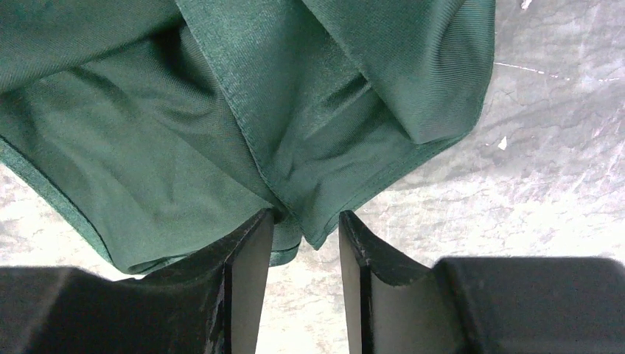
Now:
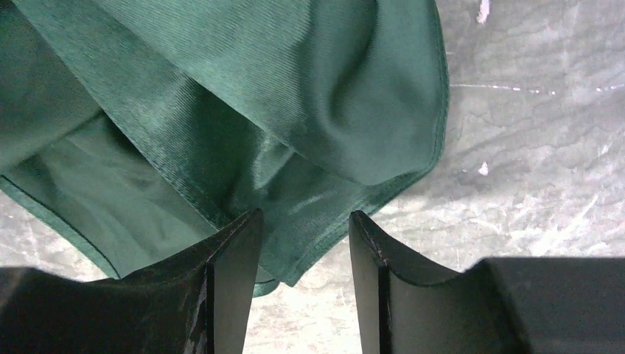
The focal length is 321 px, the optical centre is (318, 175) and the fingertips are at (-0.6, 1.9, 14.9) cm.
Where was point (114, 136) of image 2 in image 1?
[162, 61]
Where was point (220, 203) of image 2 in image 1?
[272, 151]
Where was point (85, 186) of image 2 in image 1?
[78, 132]
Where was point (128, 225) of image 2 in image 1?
[128, 182]
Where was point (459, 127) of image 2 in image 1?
[490, 102]
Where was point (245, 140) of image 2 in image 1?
[304, 83]
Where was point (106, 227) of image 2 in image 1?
[97, 185]
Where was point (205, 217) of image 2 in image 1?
[259, 166]
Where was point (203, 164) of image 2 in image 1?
[270, 100]
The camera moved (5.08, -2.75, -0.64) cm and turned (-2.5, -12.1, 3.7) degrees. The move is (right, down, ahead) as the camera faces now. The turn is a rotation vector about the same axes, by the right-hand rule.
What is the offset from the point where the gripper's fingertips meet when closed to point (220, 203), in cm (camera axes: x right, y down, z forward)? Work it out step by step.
Match in image 1: (272, 151)
Lens distortion: small
Corrected for the turn = (272, 151) rotated by (2.5, 12.1, -3.7) degrees = (338, 138)
Parallax in x = 338 - 220 = 118 px
Pixels from centre = 338 - 318 = 20 px
Depth = (focal length * move right - pixels from centre * move ahead) / parallax = (321 * 5.08 - 20 * (-0.64)) / 118 = (1630.68 - (-12.8)) / 118 = 1643.48 / 118 = 13.9 cm
Right of the camera = (x - centre x) * depth / focal length = (220 - 318) * 13.9 / 321 = -4.2 cm
Down from the camera = (y - centre y) * depth / focal length = (203 - 175) * 13.9 / 321 = 1.2 cm
Offset = (right, down, depth) - fingertips = (-4.2, 1.2, 13.9) - (-0.6, 1.9, 14.9) = (-3.6, -0.7, -1.0) cm
Would the fingertips close on that exact spot? maybe
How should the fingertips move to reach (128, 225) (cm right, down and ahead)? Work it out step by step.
Match in image 1: (128, 182)
Lens distortion: small
Corrected for the turn = (128, 182) rotated by (2.5, 12.1, -3.7) degrees = (211, 177)
Parallax in x = 211 - 128 = 83 px
Pixels from centre = 211 - 318 = -107 px
Depth = (focal length * move right - pixels from centre * move ahead) / parallax = (321 * 5.08 - (-107) * (-0.64)) / 83 = (1630.68 - 68.48) / 83 = 1562.2 / 83 = 18.8 cm
Right of the camera = (x - centre x) * depth / focal length = (128 - 318) * 18.8 / 321 = -11.1 cm
Down from the camera = (y - centre y) * depth / focal length = (225 - 175) * 18.8 / 321 = 2.9 cm
Offset = (right, down, depth) - fingertips = (-11.1, 2.9, 18.8) - (-0.6, 1.9, 14.9) = (-10.5, 1.0, 3.9) cm
Would the fingertips close on that exact spot? no
